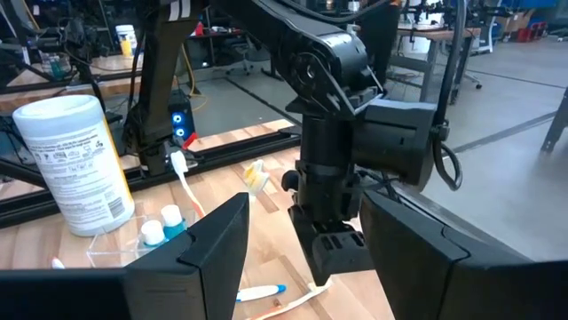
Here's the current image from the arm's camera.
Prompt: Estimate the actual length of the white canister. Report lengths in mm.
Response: 227

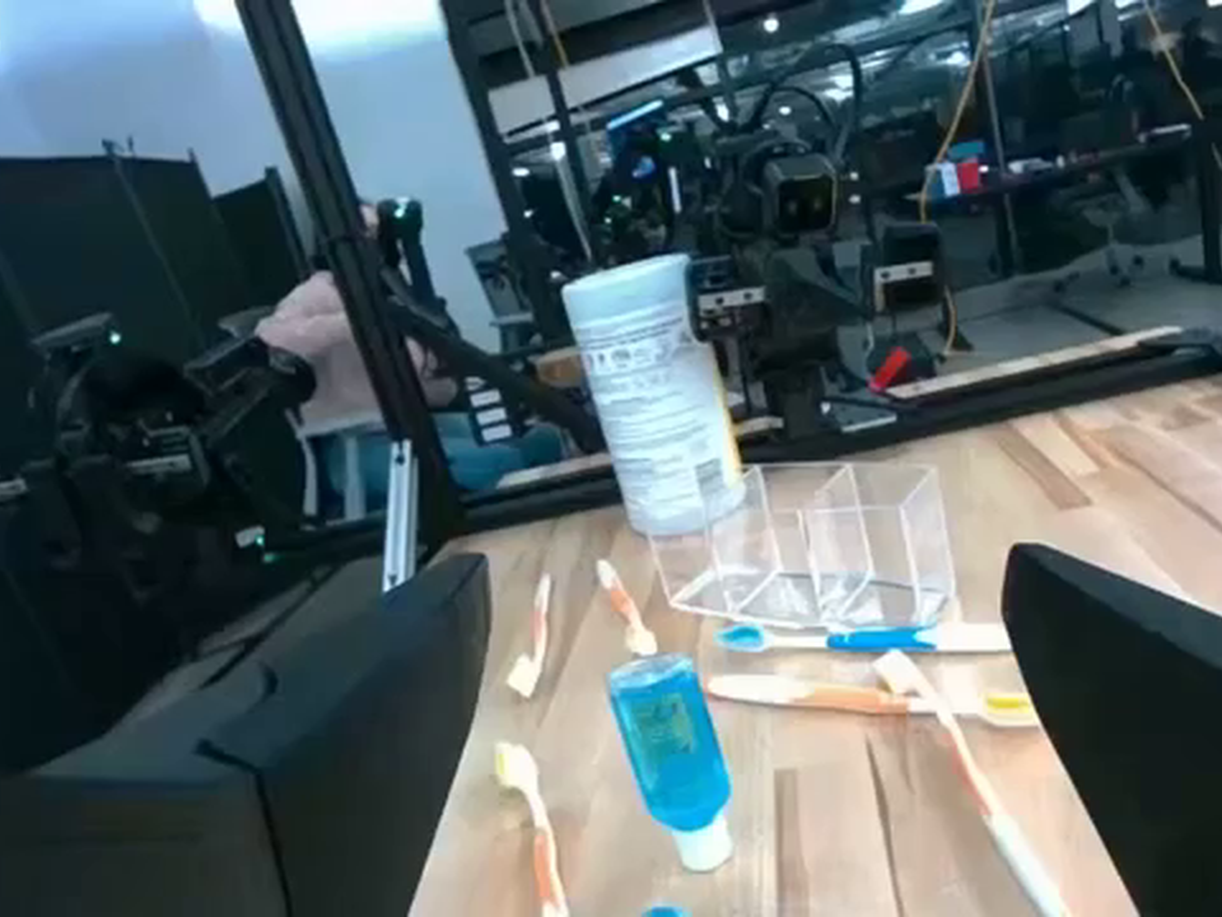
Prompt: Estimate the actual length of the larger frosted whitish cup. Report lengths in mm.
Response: 215

